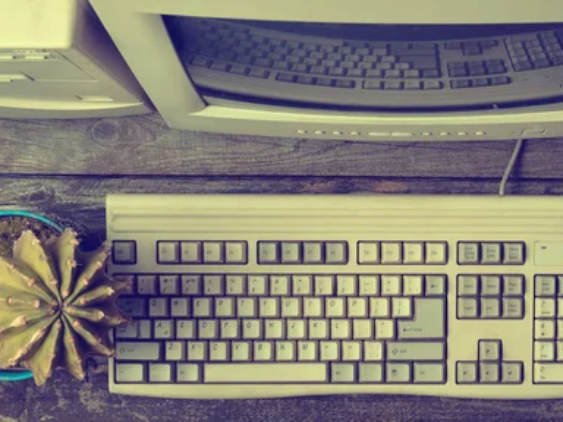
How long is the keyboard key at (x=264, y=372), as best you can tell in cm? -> 10.3 cm
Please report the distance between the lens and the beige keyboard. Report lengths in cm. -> 111.8 cm
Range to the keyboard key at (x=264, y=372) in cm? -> 112.1 cm
